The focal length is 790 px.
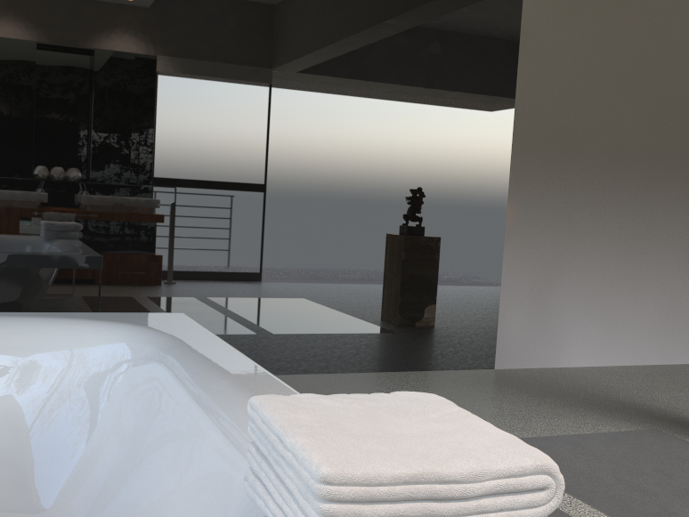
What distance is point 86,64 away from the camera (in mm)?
3580

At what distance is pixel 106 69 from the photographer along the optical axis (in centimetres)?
362

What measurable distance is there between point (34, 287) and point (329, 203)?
152 cm

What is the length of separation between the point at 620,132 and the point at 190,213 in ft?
8.79

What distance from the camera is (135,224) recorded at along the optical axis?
3.73 metres

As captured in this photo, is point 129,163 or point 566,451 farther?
point 129,163

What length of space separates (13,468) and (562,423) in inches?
91.6

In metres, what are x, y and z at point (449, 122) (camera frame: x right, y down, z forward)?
(0.57, -0.75, 4.37)

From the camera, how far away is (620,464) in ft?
9.76

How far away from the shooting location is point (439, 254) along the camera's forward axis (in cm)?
442

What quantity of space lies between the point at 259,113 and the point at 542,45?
1.75 m

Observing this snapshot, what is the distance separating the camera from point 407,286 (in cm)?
435

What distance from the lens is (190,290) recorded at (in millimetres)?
3865

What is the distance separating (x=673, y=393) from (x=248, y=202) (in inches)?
97.2

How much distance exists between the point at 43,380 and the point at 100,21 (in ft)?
6.45

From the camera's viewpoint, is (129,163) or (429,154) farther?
(429,154)

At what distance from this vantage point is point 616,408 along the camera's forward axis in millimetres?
3859

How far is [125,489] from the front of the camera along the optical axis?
73.3 inches

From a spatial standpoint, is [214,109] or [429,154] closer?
[214,109]

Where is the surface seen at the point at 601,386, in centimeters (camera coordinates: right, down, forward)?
(139, 70, 435)

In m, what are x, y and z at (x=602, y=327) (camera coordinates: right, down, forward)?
(1.58, 0.42, 4.93)

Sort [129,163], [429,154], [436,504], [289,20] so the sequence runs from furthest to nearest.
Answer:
[429,154], [289,20], [129,163], [436,504]

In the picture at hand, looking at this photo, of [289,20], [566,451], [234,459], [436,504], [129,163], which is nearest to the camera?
[436,504]
